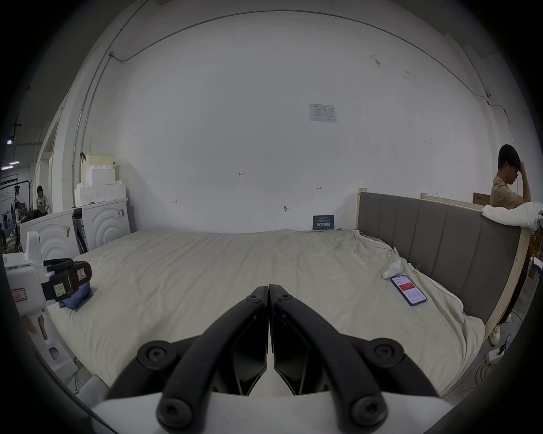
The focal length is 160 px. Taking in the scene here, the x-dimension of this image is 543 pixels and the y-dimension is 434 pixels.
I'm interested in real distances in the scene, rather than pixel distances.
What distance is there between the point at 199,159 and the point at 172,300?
3.724 feet

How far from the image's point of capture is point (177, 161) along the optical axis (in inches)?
48.02

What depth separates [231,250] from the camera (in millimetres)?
864

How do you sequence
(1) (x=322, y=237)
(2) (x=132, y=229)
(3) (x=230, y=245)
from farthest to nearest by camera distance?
(2) (x=132, y=229) > (1) (x=322, y=237) > (3) (x=230, y=245)

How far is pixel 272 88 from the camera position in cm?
106.4

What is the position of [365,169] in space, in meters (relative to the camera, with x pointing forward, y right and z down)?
(1.156, 0.783, -0.401)

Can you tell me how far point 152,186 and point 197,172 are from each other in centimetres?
55.0

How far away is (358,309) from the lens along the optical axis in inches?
14.96

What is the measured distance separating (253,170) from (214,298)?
0.977m

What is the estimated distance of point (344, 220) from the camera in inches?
49.08

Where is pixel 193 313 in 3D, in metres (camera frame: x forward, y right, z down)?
(0.388, -0.233, 0.286)

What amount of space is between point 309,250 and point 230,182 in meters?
0.809

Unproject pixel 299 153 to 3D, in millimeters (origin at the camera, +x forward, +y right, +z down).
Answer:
(1170, 211, -496)

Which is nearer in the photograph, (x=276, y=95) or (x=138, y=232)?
(x=276, y=95)

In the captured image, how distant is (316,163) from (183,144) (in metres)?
1.150

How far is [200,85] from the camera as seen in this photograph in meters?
1.066

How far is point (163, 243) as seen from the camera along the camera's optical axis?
3.075 ft

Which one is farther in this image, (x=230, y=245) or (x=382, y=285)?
(x=230, y=245)

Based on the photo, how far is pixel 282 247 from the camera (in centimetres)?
89.7

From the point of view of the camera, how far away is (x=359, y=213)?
109.7 cm

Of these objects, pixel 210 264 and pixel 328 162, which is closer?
pixel 210 264

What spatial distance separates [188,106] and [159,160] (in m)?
0.573

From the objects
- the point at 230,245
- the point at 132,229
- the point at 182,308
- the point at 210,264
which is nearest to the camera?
the point at 182,308
